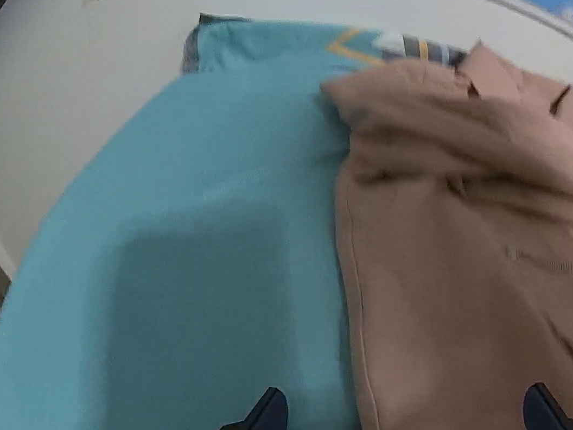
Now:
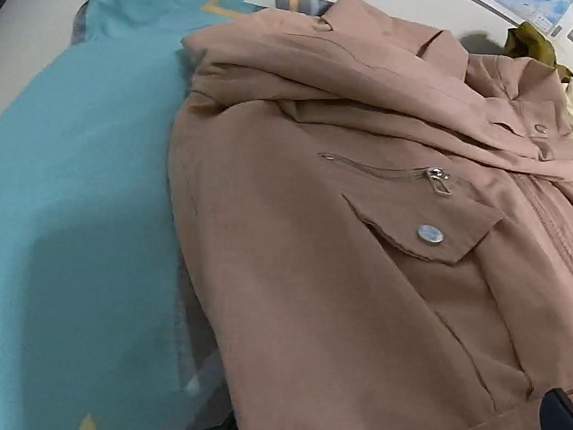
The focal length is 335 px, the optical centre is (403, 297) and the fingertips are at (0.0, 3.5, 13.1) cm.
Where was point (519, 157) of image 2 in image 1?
out of view
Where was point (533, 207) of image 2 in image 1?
out of view
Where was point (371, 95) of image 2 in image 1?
[532, 172]
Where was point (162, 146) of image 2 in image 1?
[314, 210]
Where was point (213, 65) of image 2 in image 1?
[376, 129]
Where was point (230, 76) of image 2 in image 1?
[395, 143]
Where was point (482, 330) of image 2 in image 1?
out of view
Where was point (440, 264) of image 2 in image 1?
out of view
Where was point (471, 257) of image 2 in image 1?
out of view
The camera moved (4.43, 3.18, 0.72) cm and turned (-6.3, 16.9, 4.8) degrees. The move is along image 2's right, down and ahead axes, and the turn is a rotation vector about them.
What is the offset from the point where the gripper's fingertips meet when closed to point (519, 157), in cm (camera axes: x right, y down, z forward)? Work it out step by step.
In image 1: out of view, so can't triangulate
Depth ≈ 29.6 cm
Right of the camera ≈ 11.5 cm
Down from the camera ≈ -13.9 cm
Offset = (right, down, depth) − fingertips = (11.5, -13.9, 29.6) − (0.0, 3.5, 13.1) = (11.5, -17.4, 16.5) cm
Would closing now pinch that exact spot? no
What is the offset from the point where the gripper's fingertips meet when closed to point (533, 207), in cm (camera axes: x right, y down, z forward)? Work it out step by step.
In image 1: out of view, so can't triangulate
Depth ≈ 27.7 cm
Right of the camera ≈ 11.7 cm
Down from the camera ≈ -8.1 cm
Offset = (right, down, depth) − fingertips = (11.7, -8.1, 27.7) − (0.0, 3.5, 13.1) = (11.7, -11.6, 14.6) cm
Would closing now pinch that exact spot? no
